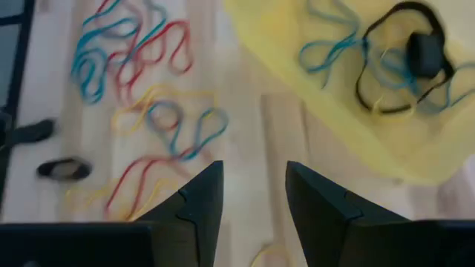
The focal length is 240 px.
Prompt: How far does the hand need to go straight ahead to be even with the shallow translucent yellow plastic bin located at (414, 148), in centimeters? Reply in plain English.
Response: Still 12.2 centimetres.

Prompt: In this picture, the shallow translucent yellow plastic bin is left of the gripper or right? Reply in plain English.
Response: For the shallow translucent yellow plastic bin, it's right.

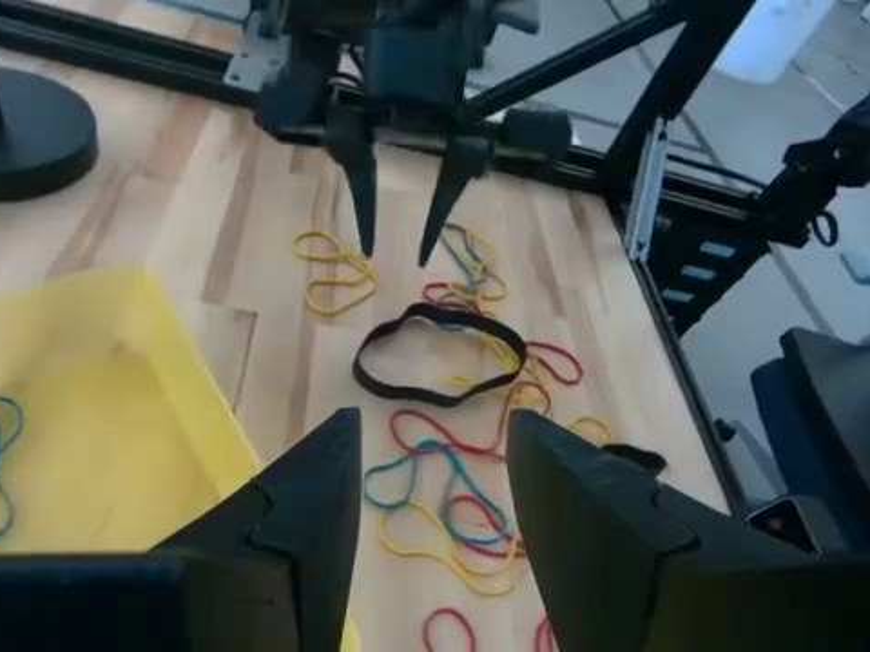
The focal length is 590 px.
Prompt: How far does the hand need to go straight ahead to be even with the shallow translucent yellow plastic bin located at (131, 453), in centimeters? Reply in plain English.
Response: Still 19.5 centimetres.

Prompt: In this picture, the shallow translucent yellow plastic bin is left of the gripper or right? Reply in plain English.
Response: For the shallow translucent yellow plastic bin, it's left.

